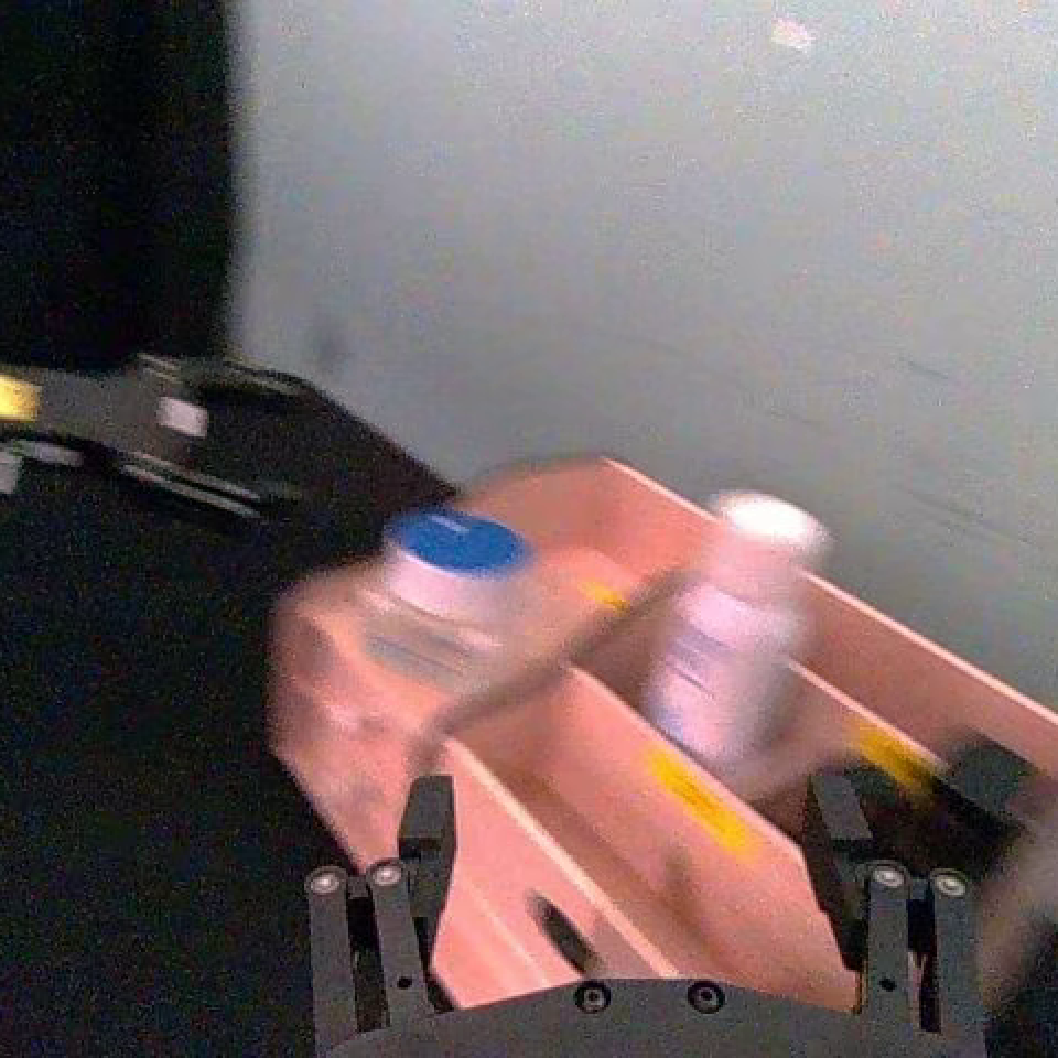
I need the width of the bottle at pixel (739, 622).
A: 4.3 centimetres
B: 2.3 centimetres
A

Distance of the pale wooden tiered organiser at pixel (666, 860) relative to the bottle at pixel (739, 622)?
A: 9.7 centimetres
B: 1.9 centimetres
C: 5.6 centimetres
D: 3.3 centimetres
A

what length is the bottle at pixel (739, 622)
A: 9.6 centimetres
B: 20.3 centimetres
A

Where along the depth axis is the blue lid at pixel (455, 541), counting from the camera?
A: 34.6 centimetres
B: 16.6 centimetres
A

